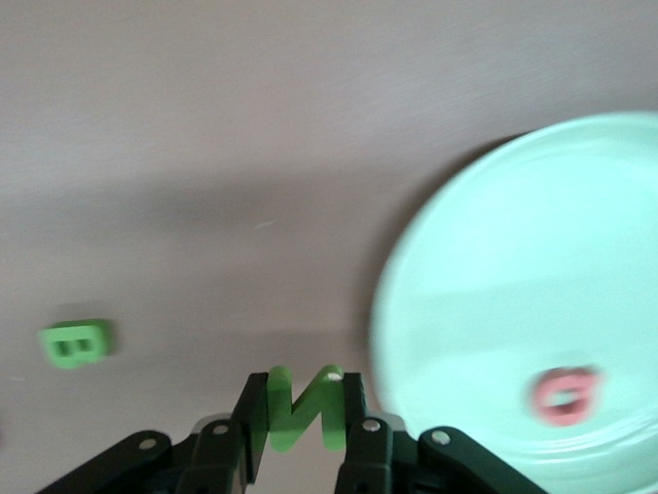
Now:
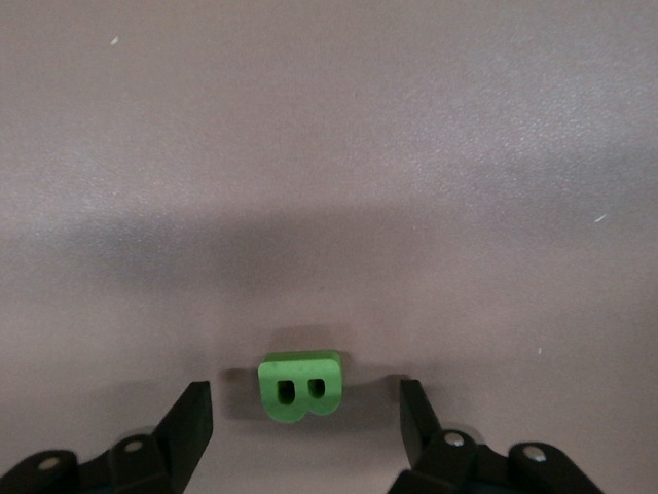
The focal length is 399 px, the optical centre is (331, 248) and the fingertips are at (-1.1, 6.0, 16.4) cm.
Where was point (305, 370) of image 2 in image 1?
[73, 333]
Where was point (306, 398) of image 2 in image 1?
[80, 352]
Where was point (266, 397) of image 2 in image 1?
[50, 353]
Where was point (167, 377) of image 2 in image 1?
out of view
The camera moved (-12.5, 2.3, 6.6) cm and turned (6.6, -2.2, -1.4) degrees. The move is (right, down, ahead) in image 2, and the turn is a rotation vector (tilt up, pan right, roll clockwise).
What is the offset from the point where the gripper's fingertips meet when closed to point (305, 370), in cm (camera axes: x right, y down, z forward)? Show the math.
In image 1: (73, 333)
Lens distortion: small
Corrected for the turn = (73, 333) rotated by (-6.6, 2.2, 1.4) degrees = (84, 373)
Shift in x = 84 - 305 = -221 px
Pixels from centre = 84 - 331 = -247 px
Depth = (focal length · move right - pixels from centre · move ahead) / shift = (399 · (-12.5) - (-247) · 6.6) / (-221) = (-4987.5 - (-1630.2)) / (-221) = -3357.3 / (-221) = 15.2 cm
Right of the camera = (x - centre x) · depth / focal length = (305 - 331) · 15.2 / 399 = -1.0 cm
Down from the camera = (y - centre y) · depth / focal length = (370 - 248) · 15.2 / 399 = 4.6 cm
Offset = (right, down, depth) - fingertips = (-1.0, 4.6, 15.2) - (-1.1, 6.0, 16.4) = (0.1, -1.4, -1.2) cm
Between the fingers? maybe
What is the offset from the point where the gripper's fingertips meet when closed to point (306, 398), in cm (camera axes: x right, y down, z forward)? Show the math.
In image 1: (80, 352)
Lens distortion: small
Corrected for the turn = (80, 352) rotated by (-6.6, 2.2, 1.4) degrees = (89, 394)
Shift in x = 89 - 306 = -217 px
Pixels from centre = 89 - 331 = -242 px
Depth = (focal length · move right - pixels from centre · move ahead) / shift = (399 · (-12.5) - (-242) · 6.6) / (-217) = (-4987.5 - (-1597.2)) / (-217) = -3390.3 / (-217) = 15.6 cm
Right of the camera = (x - centre x) · depth / focal length = (306 - 331) · 15.6 / 399 = -1.0 cm
Down from the camera = (y - centre y) · depth / focal length = (398 - 248) · 15.6 / 399 = 5.9 cm
Offset = (right, down, depth) - fingertips = (-1.0, 5.9, 15.6) - (-1.1, 6.0, 16.4) = (0.1, -0.1, -0.8) cm
Between the fingers? yes
